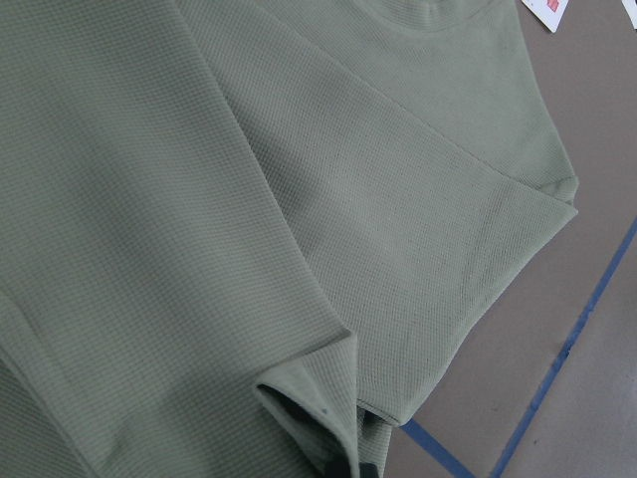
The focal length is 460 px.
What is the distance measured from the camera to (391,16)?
296 mm

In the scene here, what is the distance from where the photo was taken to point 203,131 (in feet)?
0.682

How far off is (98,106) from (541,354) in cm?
35.4

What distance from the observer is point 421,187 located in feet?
1.010

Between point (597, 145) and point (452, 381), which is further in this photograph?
point (597, 145)

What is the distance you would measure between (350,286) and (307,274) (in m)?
0.069

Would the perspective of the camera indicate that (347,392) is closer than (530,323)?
Yes

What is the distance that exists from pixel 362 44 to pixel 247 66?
79mm

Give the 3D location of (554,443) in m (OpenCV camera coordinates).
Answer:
(0.193, 0.165, 0.378)

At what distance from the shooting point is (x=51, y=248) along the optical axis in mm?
181

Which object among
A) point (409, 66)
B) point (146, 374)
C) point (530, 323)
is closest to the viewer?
point (146, 374)

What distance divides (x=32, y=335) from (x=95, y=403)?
0.035 meters

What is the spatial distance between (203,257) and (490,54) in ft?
0.880

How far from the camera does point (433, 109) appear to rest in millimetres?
313

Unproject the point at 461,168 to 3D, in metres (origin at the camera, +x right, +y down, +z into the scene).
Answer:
(0.099, -0.051, 0.324)

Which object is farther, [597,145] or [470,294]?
[597,145]

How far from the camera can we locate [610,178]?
0.407 metres

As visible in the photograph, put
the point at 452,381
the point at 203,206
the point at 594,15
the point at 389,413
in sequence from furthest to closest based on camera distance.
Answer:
the point at 594,15 > the point at 452,381 > the point at 389,413 > the point at 203,206

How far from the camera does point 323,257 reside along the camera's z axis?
0.271 meters

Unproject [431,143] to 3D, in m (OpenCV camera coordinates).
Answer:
(0.075, -0.066, 0.310)

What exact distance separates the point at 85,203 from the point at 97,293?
3.7cm

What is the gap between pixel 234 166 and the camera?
210 mm

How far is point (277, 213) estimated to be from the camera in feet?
0.704
